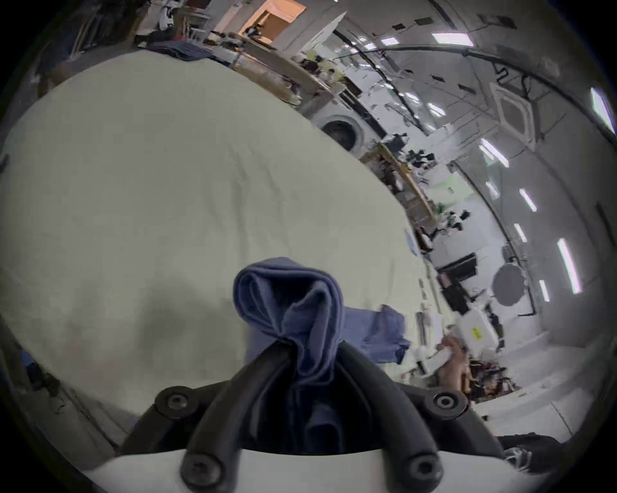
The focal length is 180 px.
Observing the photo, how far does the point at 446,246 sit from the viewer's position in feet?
13.729

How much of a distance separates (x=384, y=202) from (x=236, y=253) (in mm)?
1002

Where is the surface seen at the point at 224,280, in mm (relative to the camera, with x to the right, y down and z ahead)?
(-121, 49, 244)

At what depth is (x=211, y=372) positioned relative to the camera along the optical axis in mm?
174

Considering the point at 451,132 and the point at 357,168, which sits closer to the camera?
the point at 357,168

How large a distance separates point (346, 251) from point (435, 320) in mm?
757

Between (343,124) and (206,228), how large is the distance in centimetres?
155.5

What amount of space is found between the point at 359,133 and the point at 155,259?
5.542 feet

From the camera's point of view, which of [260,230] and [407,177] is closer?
[260,230]

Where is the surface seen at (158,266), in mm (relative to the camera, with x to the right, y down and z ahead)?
(-191, 25, 182)

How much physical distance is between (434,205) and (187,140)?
583.6 cm

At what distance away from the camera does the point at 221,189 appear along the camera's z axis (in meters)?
0.295

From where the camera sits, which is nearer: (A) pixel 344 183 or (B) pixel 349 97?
(A) pixel 344 183

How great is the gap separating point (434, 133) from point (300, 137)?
7545 mm

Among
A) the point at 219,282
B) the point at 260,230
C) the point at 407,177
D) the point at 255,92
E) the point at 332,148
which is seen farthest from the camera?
the point at 407,177

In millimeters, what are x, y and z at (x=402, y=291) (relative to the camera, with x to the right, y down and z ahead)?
(376, 179, 661)

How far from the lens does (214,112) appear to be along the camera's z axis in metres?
0.360

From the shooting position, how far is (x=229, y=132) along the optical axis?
1.220ft

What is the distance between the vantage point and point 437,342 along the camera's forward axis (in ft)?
2.383

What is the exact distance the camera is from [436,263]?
4.410 metres

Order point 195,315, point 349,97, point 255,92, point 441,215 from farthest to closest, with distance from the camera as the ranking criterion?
point 441,215 → point 349,97 → point 255,92 → point 195,315

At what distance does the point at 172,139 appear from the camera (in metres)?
0.248

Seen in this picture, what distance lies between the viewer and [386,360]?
1.217ft
